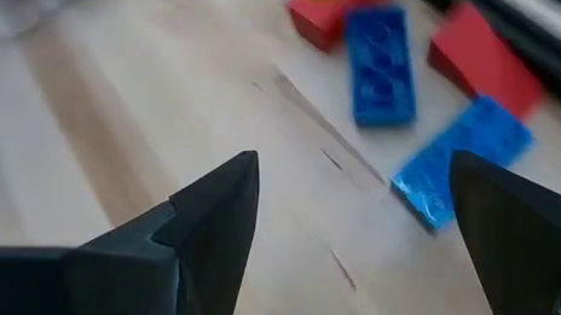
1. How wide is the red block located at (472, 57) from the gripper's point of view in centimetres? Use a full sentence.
The estimated width of the red block located at (472, 57) is 3.4 cm.
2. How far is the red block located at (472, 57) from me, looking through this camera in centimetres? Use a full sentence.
The red block located at (472, 57) lies at roughly 20.6 cm from the camera.
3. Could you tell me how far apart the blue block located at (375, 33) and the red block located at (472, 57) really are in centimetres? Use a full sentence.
The actual distance between the blue block located at (375, 33) and the red block located at (472, 57) is close to 5.3 cm.
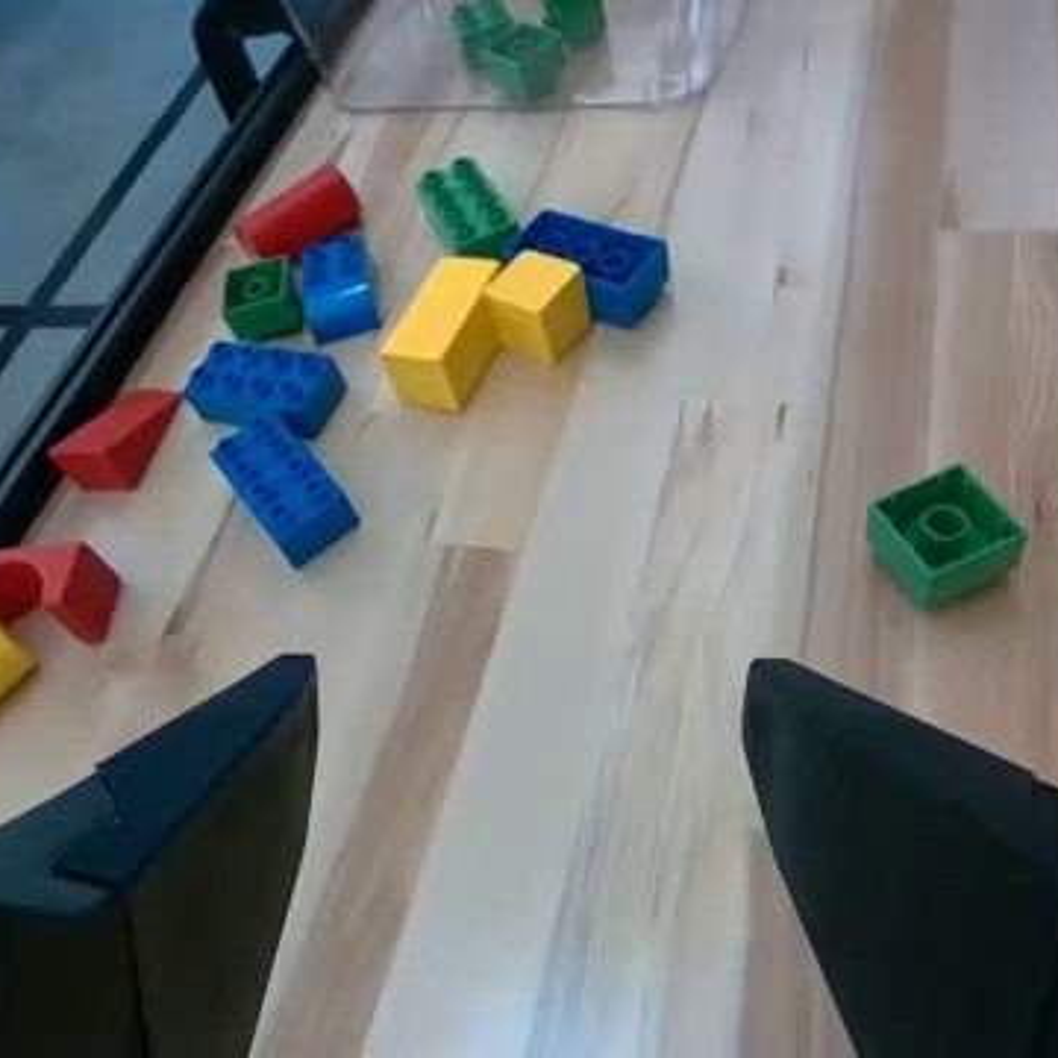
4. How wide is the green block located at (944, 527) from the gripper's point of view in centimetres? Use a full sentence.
The estimated width of the green block located at (944, 527) is 3.7 cm.
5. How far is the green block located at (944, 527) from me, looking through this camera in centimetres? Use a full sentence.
The green block located at (944, 527) lies at roughly 28.9 cm from the camera.
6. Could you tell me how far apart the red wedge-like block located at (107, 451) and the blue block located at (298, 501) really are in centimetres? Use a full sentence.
The actual distance between the red wedge-like block located at (107, 451) and the blue block located at (298, 501) is close to 10.0 cm.
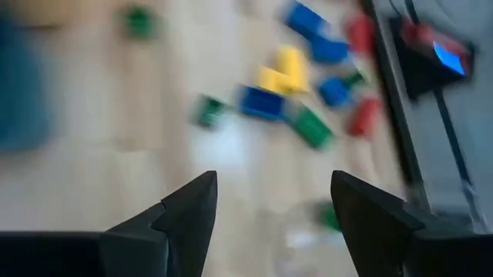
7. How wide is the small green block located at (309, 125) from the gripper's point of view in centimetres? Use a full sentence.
The estimated width of the small green block located at (309, 125) is 3.4 cm.
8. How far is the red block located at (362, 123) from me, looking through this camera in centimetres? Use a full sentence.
The red block located at (362, 123) lies at roughly 37.1 cm from the camera.
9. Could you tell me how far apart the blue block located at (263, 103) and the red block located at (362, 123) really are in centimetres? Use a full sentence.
The actual distance between the blue block located at (263, 103) and the red block located at (362, 123) is close to 15.7 cm.
